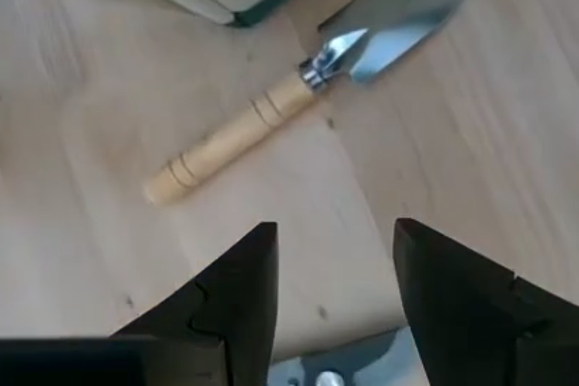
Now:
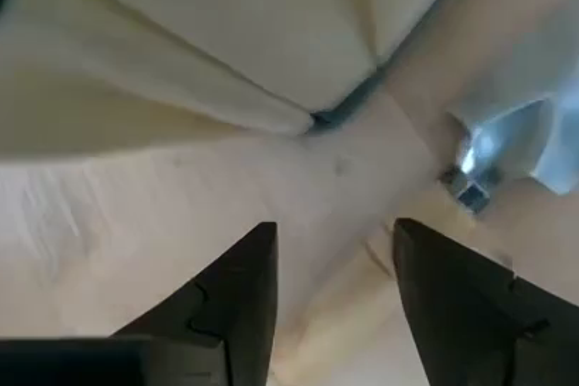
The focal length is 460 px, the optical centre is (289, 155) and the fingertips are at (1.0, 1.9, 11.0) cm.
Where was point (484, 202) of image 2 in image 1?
[319, 83]
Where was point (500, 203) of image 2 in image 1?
[330, 86]
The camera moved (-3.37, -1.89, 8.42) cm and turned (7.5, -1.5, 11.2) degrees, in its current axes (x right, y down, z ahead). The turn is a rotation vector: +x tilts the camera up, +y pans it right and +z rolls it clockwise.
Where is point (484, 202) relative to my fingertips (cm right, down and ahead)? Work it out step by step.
Match in image 1: (319, 83)
Lens distortion: small
Without the rotation = (319, 83) rotated by (-7.5, 1.5, -11.2) degrees = (322, 138)
Shift in x = 322 − 484 = -162 px
Pixels from centre = 322 − 289 = 33 px
Depth = (focal length × move right − pixels from centre × move ahead) ÷ shift = (460 × (-3.37) − 33 × 8.42) ÷ (-162) = (-1550.2 − 277.86) ÷ (-162) = -1828.06 ÷ (-162) = 11.3 cm
Right of the camera = (x − centre x) × depth ÷ focal length = (484 − 289) × 11.3 ÷ 460 = 4.8 cm
Down from the camera = (y − centre y) × depth ÷ focal length = (202 − 155) × 11.3 ÷ 460 = 1.2 cm
Offset = (right, down, depth) − fingertips = (4.8, 1.2, 11.3) − (1.0, 1.9, 11.0) = (3.8, -0.7, 0.3) cm
Between the fingers? maybe
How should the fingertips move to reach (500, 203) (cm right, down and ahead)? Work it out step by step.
Match in image 1: (330, 86)
Lens distortion: small
Without the rotation = (330, 86) rotated by (-7.5, 1.5, -11.2) degrees = (333, 139)
Shift in x = 333 − 500 = -167 px
Pixels from centre = 333 − 289 = 44 px
Depth = (focal length × move right − pixels from centre × move ahead) ÷ shift = (460 × (-3.37) − 44 × 8.42) ÷ (-167) = (-1550.2 − 370.48) ÷ (-167) = -1920.68 ÷ (-167) = 11.5 cm
Right of the camera = (x − centre x) × depth ÷ focal length = (500 − 289) × 11.5 ÷ 460 = 5.3 cm
Down from the camera = (y − centre y) × depth ÷ focal length = (203 − 155) × 11.5 ÷ 460 = 1.2 cm
Offset = (right, down, depth) − fingertips = (5.3, 1.2, 11.5) − (1.0, 1.9, 11.0) = (4.3, -0.7, 0.5) cm
Between the fingers? maybe
